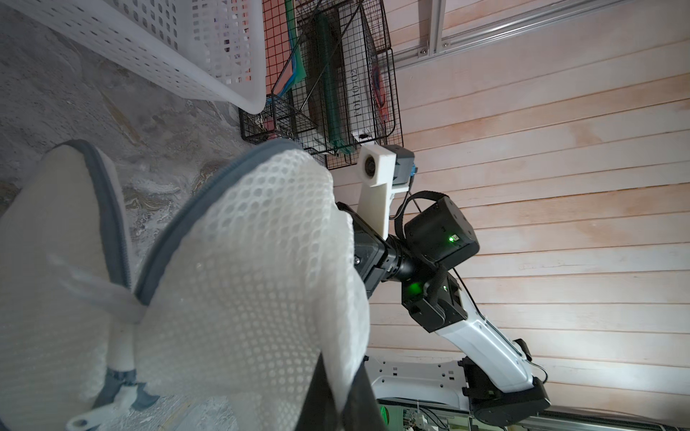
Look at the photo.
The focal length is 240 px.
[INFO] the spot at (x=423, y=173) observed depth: 77 cm
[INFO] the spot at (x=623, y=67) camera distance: 61 cm
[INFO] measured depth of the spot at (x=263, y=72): 32 cm
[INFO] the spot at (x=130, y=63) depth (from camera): 24 cm
